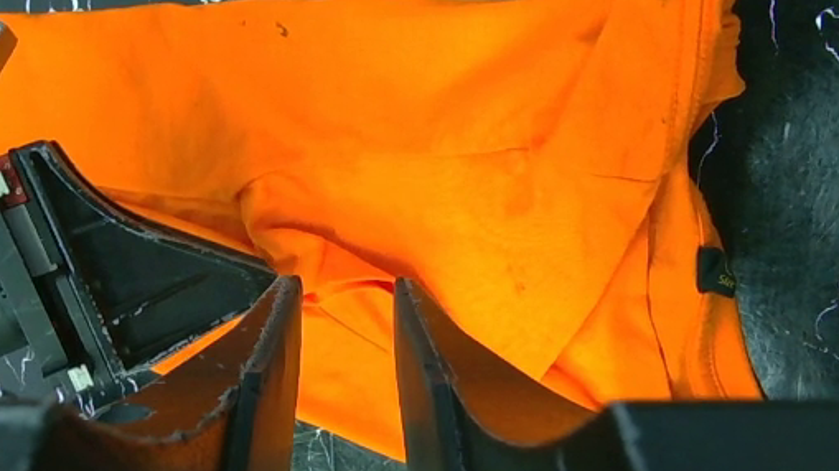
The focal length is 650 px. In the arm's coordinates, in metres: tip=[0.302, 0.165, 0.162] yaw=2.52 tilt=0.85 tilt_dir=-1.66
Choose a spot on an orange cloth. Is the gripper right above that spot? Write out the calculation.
Orange cloth: pixel (483, 149)
Going straight down, the gripper lands at: (510, 209)
Offset right in the image: about -0.012 m
Offset up in the image: about 0.023 m
Image right, in the arm's axes = (cos(yaw), sin(yaw)) = (cos(2.52), sin(2.52)) = (-0.813, 0.582)
Image up, in the arm's axes = (-sin(yaw), cos(yaw)) = (-0.582, -0.813)
Move = offset right * image right + offset up * image up = -0.012 * (-0.813, 0.582) + 0.023 * (-0.582, -0.813) = (-0.004, -0.026) m
New position = tip + move = (0.302, 0.165) + (-0.004, -0.026) = (0.298, 0.139) m
Distance to move = sqrt((-0.004)^2 + (-0.026)^2) = 0.026 m
Lined up (within 0.02 m)? 0.026 >= 0.02, so no
